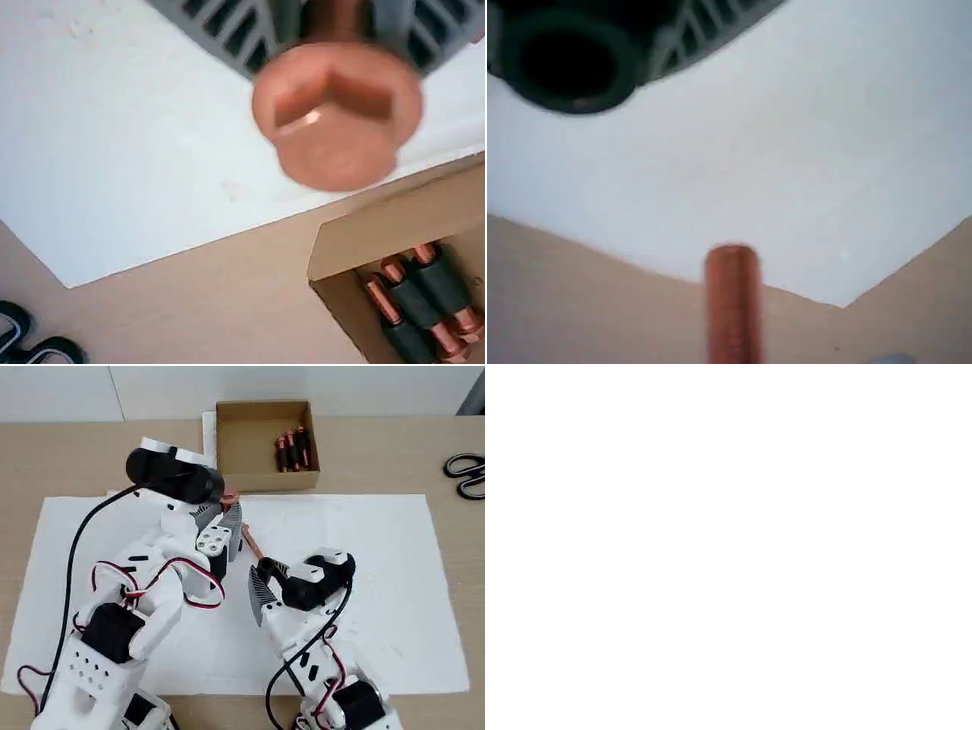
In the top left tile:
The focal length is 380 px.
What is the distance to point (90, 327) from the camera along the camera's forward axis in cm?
30.3

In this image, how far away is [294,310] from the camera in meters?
0.30

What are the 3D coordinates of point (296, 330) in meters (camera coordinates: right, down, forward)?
(0.042, 0.116, 0.299)

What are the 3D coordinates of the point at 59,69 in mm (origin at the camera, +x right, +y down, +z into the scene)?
(-109, -67, 226)

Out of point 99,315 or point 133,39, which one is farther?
point 99,315

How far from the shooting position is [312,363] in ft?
0.99

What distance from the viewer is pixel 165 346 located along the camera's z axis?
0.30m

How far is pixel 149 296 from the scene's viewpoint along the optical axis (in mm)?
304

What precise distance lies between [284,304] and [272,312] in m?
0.01

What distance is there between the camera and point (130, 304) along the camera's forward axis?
0.31 meters

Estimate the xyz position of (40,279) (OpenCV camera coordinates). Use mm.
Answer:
(-164, 78, 309)

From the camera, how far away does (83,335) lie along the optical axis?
0.983 ft

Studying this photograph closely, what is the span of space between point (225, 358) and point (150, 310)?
0.07m

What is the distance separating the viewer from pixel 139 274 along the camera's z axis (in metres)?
0.30

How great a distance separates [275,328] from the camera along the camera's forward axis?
11.83 inches

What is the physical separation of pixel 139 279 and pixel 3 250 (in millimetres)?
113

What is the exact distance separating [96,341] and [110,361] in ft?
0.06

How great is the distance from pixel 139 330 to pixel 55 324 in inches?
2.56

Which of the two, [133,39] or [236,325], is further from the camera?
[236,325]
